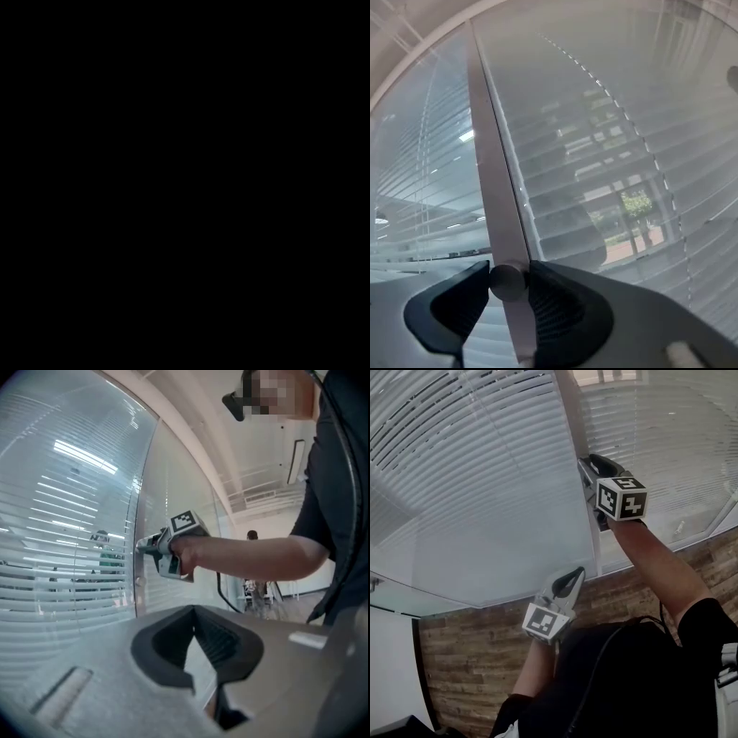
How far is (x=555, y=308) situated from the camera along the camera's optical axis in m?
0.07

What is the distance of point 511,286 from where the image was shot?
0.09 metres

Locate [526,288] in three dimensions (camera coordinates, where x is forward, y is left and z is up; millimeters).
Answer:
(88, 16, -77)

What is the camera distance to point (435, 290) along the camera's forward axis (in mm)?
42

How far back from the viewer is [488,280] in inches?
3.25

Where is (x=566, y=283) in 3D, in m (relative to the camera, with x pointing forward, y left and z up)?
(0.064, -0.009, -0.050)

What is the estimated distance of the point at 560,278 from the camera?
0.07 m

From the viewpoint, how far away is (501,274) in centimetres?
8.7

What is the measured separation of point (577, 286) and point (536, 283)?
3.6cm

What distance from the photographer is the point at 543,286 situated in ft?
0.25

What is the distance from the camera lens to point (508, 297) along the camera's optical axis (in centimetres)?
8.6

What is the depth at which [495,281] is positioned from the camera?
85 millimetres

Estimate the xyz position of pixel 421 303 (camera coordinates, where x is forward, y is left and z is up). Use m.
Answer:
(0.031, 0.053, -0.053)
